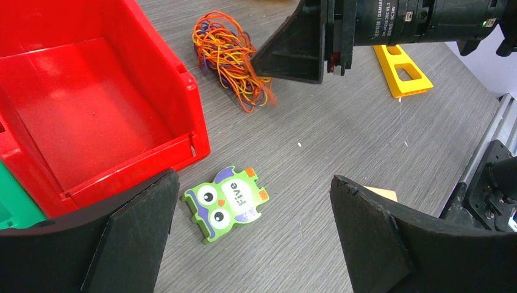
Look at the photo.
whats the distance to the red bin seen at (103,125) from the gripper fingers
From the fingertips, the distance to the red bin seen at (103,125) comes to 16.5 centimeters.
